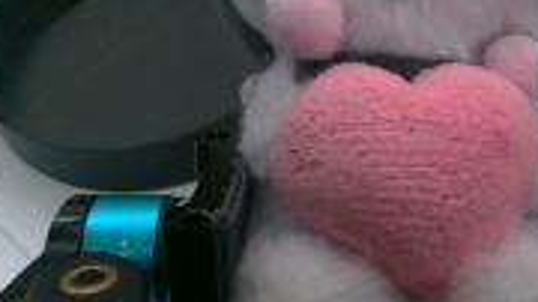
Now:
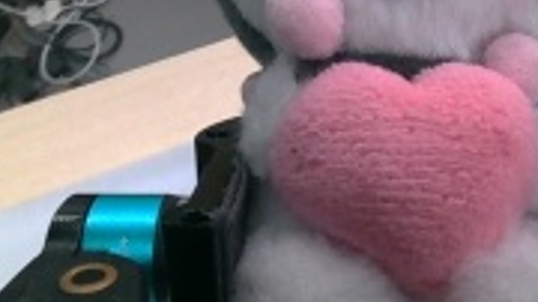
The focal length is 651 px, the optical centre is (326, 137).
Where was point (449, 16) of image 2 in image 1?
moved
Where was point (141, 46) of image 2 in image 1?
out of view
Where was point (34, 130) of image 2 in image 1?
out of view
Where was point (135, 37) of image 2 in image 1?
out of view
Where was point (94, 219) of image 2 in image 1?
on the gripper
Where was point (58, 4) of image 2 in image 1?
out of view
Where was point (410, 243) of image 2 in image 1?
on the gripper
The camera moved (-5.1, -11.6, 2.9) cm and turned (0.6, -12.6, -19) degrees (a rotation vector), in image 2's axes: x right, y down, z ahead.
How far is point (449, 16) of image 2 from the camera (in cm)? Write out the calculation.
In image 1: it moved, so can't triangulate
Estimated depth ≈ 8.5 cm
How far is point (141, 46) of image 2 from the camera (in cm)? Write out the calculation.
In image 1: out of view, so can't triangulate
Estimated depth ≈ 131.8 cm
